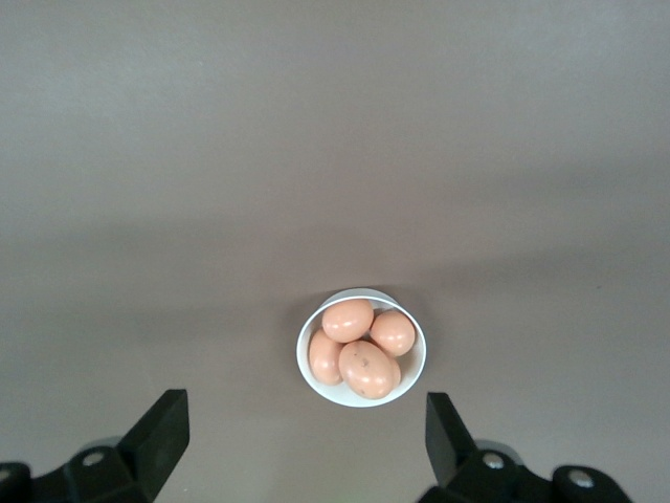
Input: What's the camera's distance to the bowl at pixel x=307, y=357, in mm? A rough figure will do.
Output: roughly 392 millimeters
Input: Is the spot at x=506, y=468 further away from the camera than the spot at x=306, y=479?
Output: no
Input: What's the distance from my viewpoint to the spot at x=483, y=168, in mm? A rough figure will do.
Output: roughly 364 millimeters
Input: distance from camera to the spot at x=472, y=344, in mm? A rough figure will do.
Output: roughly 422 millimeters
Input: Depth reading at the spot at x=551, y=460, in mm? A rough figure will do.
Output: roughly 468 millimeters
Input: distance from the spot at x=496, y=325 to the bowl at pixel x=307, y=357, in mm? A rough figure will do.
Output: roughly 196 millimeters
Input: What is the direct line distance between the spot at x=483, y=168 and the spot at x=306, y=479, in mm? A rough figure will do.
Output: roughly 410 millimeters
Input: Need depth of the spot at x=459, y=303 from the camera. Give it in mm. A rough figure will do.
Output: roughly 408 millimeters
